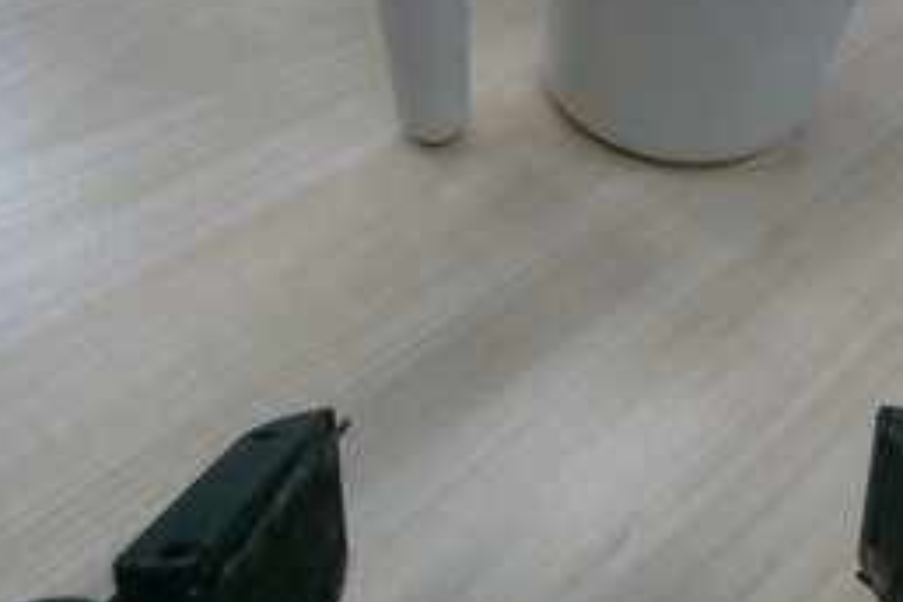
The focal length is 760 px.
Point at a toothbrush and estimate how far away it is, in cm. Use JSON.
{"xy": [425, 57], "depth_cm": 16.4}
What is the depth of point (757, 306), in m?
0.164
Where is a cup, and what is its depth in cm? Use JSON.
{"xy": [705, 57], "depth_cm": 16.0}
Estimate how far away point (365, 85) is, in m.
0.196
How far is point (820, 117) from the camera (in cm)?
20.1
